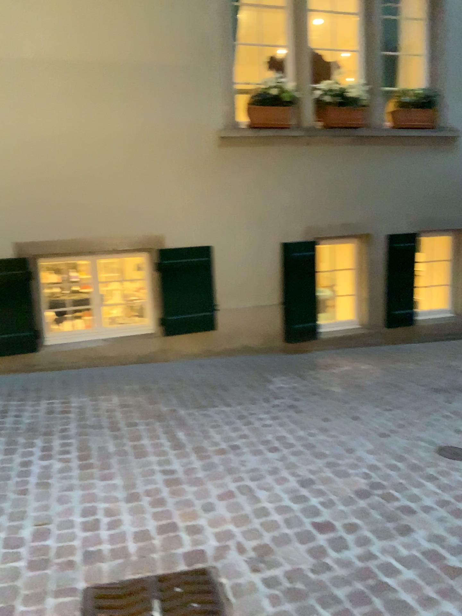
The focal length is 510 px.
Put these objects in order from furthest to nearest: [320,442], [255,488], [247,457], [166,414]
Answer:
1. [166,414]
2. [320,442]
3. [247,457]
4. [255,488]

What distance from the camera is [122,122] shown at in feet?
14.9

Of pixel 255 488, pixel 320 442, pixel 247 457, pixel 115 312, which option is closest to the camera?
pixel 255 488

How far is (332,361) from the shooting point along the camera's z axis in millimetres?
4938

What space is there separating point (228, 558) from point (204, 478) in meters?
0.63

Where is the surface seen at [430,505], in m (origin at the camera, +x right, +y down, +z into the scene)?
(0.95, 0.97, 2.44)

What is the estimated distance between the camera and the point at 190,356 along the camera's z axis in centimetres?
493

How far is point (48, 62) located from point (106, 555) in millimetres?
3856

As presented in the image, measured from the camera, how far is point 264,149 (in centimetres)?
499

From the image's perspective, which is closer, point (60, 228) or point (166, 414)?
point (166, 414)

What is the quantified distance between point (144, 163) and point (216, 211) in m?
0.81

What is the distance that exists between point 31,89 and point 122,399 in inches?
105

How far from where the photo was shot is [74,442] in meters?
3.09

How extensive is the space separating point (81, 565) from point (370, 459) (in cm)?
163

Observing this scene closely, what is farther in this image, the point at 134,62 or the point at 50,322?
the point at 50,322

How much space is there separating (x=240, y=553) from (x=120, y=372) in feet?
8.46

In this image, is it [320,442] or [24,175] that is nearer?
[320,442]

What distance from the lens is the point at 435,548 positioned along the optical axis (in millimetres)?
2111

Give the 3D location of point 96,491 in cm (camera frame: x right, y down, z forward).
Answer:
(-67, 95, 256)

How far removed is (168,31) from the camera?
4543 millimetres

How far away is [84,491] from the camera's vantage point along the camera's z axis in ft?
8.41

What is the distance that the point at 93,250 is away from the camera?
4605 mm

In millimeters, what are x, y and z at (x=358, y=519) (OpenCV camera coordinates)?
(581, 988, 2322)
